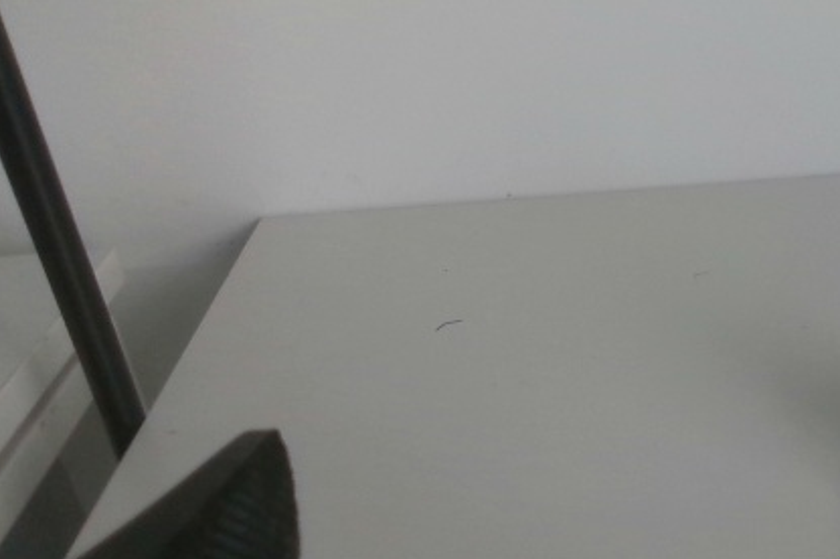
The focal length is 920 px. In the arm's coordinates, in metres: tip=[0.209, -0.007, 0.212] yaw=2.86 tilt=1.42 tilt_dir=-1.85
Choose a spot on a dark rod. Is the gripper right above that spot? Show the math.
Dark rod: pixel (25, 171)
Where the gripper would land: below the picture
Error right in the picture ≈ -0.246 m
Error up in the picture ≈ 0.299 m
Picture right, in the arm's axes = (cos(yaw), sin(yaw)) = (cos(2.86), sin(2.86)) = (-0.961, 0.278)
Picture up, in the arm's axes = (-sin(yaw), cos(yaw)) = (-0.278, -0.961)
Move = error right · picture right + error up · picture up = -0.246 · (-0.961, 0.278) + 0.299 · (-0.278, -0.961) = (0.153, -0.356) m
Goal = tip + move = (0.209, -0.007) + (0.153, -0.356) = (0.362, -0.363) m
Length of the move = √(0.153² + (-0.356)²) = 0.387 m
Lined up (within 0.02 m)? 0.387 ≥ 0.02, so no
